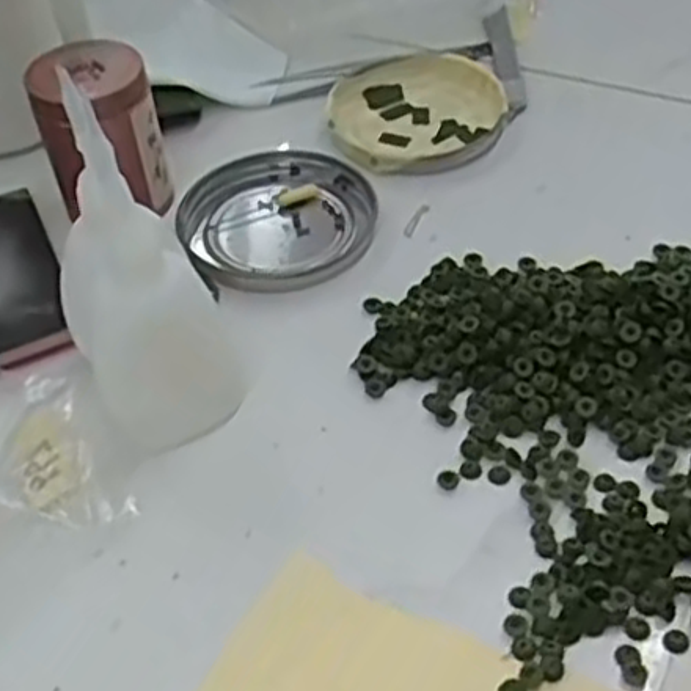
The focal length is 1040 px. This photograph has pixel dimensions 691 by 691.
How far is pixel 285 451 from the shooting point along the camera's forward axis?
0.349m

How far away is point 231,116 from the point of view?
1.595 ft

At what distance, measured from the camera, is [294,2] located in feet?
1.682

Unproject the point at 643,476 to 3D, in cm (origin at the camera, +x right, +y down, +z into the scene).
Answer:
(9.5, 4.2, 32.9)

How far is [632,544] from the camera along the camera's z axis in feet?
1.006

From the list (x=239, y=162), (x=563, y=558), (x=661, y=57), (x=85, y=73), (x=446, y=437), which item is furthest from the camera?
(x=661, y=57)

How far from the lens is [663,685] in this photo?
0.282m

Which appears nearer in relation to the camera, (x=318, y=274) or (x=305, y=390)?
(x=305, y=390)

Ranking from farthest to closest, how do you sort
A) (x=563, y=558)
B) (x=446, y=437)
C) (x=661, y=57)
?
(x=661, y=57) > (x=446, y=437) > (x=563, y=558)

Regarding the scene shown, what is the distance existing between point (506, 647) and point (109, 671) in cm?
11.3

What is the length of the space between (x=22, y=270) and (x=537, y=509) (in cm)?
22.0

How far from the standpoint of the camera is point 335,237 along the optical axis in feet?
1.386

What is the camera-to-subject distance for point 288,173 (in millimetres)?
454

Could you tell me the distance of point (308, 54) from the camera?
51.8 cm

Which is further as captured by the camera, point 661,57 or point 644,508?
point 661,57

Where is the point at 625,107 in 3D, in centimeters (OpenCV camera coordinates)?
(12.9, -10.9, 47.2)

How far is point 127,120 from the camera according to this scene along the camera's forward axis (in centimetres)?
40.5

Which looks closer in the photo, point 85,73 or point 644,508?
point 644,508

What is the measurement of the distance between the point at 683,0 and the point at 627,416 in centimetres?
115.8

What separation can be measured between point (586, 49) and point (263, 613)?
128.2cm

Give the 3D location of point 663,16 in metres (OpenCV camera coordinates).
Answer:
(0.421, -0.436, 1.362)

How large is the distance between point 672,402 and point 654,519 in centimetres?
4.8

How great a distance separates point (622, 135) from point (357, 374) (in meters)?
0.195
